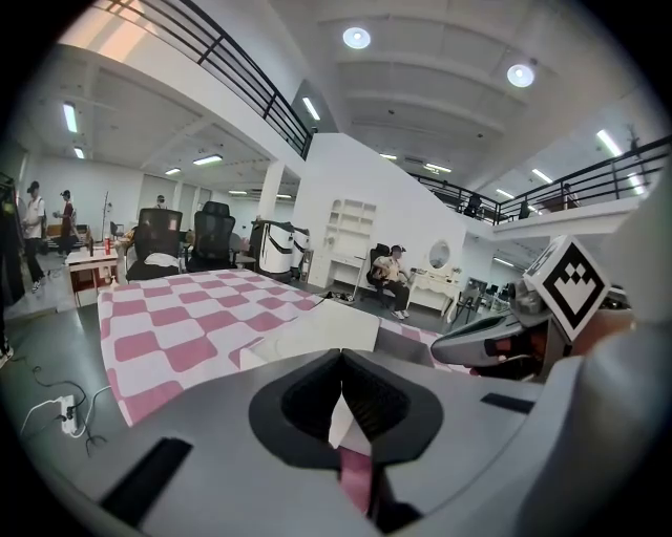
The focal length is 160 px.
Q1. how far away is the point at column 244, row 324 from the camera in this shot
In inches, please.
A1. About 12.4 inches from the camera.

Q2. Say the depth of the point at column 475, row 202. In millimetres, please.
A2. The depth is 3662 millimetres.

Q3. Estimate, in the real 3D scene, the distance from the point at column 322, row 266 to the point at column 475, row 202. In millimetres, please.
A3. Best guess: 4817 millimetres.

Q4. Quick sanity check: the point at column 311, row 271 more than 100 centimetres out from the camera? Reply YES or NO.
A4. YES.

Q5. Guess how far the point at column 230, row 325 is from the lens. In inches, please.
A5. Looks like 11.6 inches.

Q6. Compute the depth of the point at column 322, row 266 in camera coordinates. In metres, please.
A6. Estimated at 2.953 metres.

